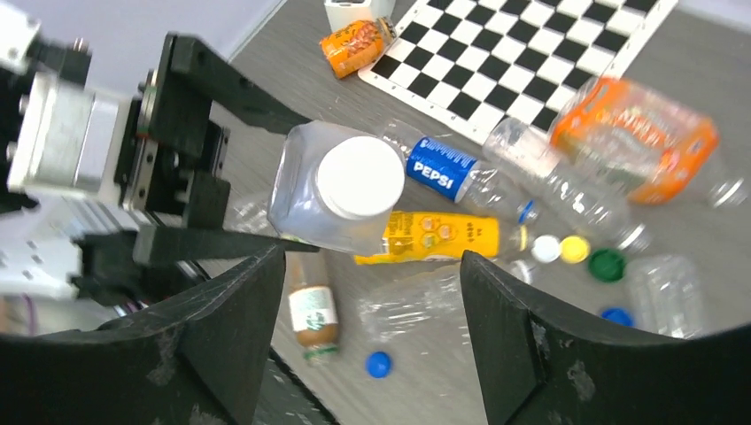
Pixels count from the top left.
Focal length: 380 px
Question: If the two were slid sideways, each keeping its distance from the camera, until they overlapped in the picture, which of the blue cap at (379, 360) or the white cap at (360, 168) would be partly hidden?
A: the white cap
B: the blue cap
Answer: B

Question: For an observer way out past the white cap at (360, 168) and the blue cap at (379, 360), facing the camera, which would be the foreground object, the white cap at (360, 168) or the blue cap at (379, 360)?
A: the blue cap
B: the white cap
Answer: A

